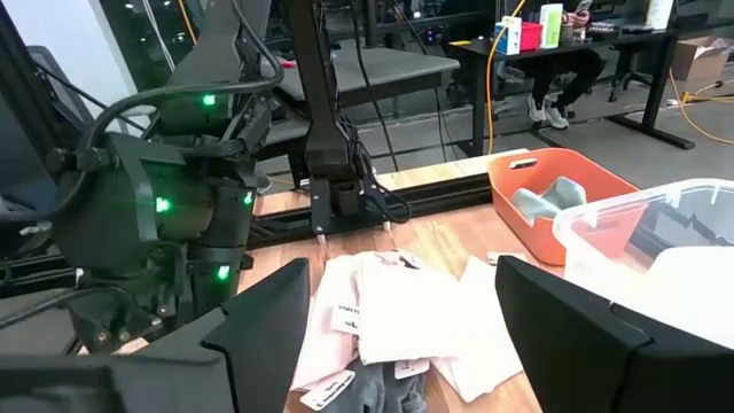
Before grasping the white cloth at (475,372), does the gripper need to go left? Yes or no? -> No.
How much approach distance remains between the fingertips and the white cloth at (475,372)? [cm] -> Around 18.6 cm.
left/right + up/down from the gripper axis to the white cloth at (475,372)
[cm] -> Right by 8.7 cm and down by 22.3 cm.
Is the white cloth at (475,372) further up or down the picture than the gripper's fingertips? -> Down.
